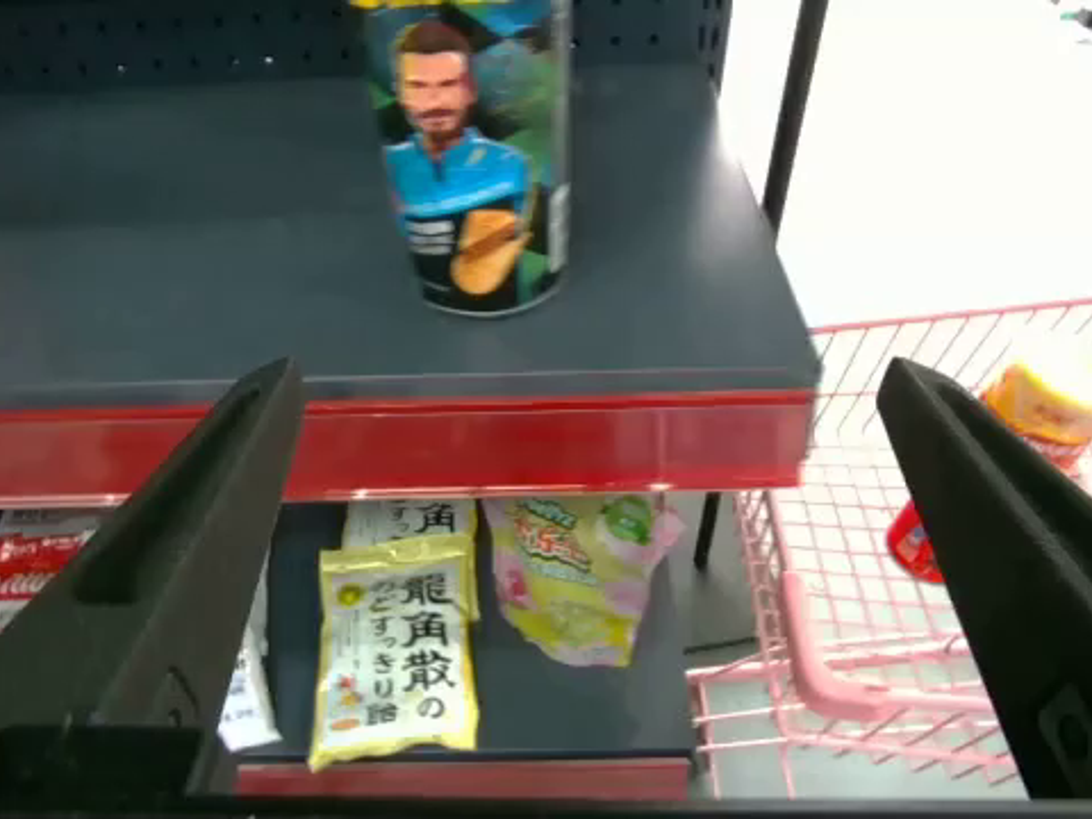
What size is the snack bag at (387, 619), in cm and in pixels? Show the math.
True size ≈ 16.0 cm
Edge pixels: (384, 545), (394, 752)
Apparent size = √((394 - 384)² + (752 - 545)²) = 207 px
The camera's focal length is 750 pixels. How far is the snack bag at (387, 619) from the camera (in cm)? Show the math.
Depth = focal length · true size / apparent size = 750 · 16.0 / 207 = 58.0 cm
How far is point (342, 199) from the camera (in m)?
0.35
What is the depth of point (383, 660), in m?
0.55
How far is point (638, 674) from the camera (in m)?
0.56
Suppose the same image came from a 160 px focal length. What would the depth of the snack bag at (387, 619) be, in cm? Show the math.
Depth = focal length · true size / apparent size = 160 · 16.0 / 207 = 12.4 cm
